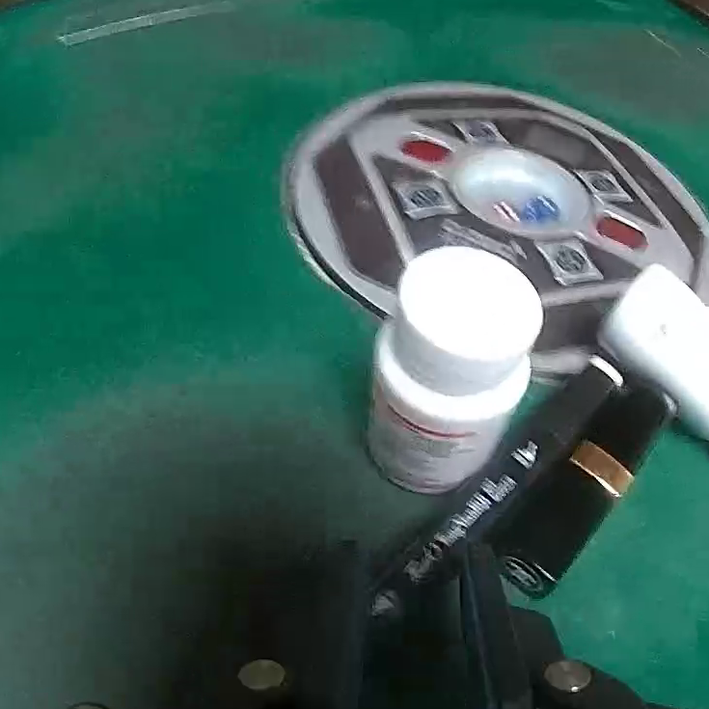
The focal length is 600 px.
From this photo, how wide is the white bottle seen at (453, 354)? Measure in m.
0.031 metres

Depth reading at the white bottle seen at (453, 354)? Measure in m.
0.104 metres

